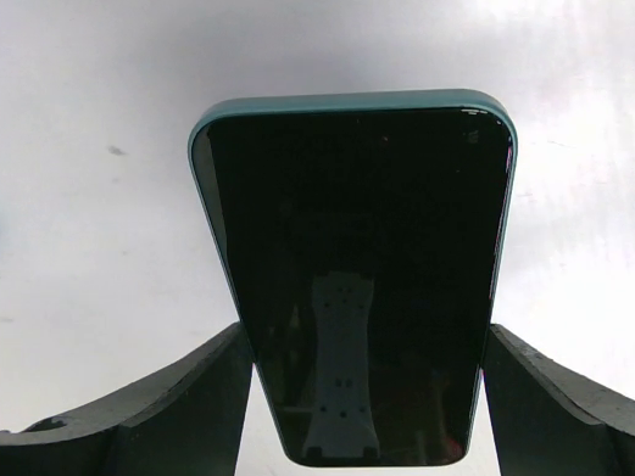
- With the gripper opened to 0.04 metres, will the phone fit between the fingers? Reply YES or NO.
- NO.
